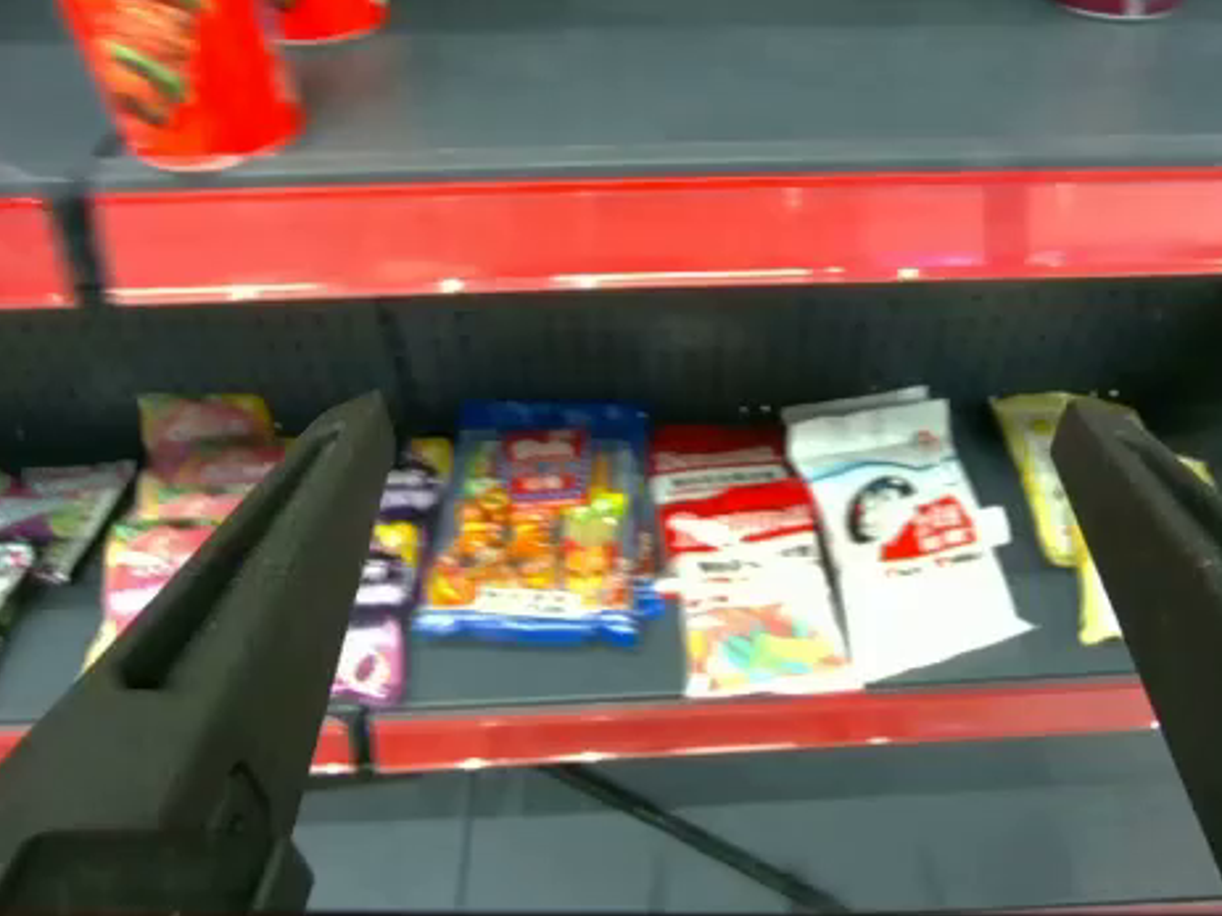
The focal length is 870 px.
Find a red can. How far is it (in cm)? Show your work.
Position in the image: (186, 67)
Edges: (101, 89), (260, 23)
Span in the image = sqrt((260 - 101)**2 + (89 - 23)**2) = 172 px
Physical span ~ 6.0 cm
Distance = focal length * physical span / span in the image = 870 * 6.0 / 172 = 30.3 cm
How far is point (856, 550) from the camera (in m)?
0.66
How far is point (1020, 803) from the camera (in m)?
0.96
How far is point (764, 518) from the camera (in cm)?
66.6
